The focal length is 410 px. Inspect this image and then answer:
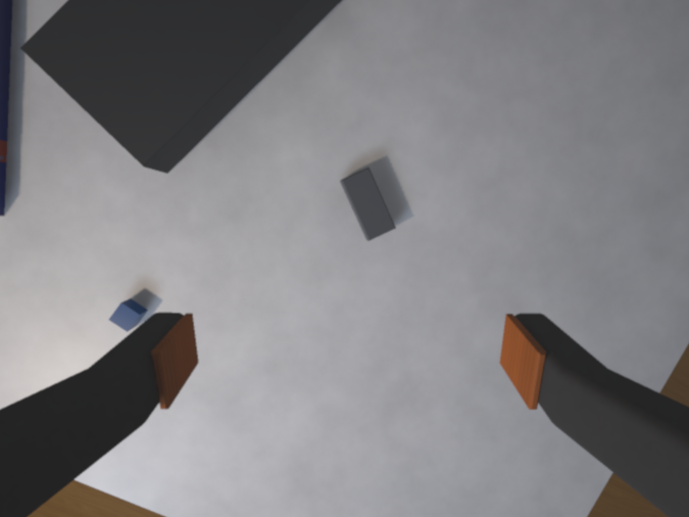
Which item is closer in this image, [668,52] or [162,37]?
[162,37]

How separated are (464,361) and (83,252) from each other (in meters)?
0.350

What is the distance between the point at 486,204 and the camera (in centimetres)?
37.3

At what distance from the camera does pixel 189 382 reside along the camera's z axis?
370 mm

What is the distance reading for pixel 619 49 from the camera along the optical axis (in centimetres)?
36.7

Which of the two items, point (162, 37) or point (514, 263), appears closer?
point (162, 37)

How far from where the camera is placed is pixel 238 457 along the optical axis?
381mm

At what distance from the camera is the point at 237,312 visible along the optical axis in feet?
1.203

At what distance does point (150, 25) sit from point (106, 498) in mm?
1135

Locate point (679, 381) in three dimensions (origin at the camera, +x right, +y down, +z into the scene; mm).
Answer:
(911, 334, 1101)

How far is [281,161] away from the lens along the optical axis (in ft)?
1.167

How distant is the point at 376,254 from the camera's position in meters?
0.370

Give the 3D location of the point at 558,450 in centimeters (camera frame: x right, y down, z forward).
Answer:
(21.3, 19.0, 40.4)

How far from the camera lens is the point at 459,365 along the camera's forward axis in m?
0.387

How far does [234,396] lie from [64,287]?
0.171m

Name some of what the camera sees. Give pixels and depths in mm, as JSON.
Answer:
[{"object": "block", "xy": [367, 203], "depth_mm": 348}, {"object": "box", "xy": [173, 55], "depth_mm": 293}]

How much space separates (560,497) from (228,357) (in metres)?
0.358

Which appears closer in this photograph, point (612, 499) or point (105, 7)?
point (105, 7)
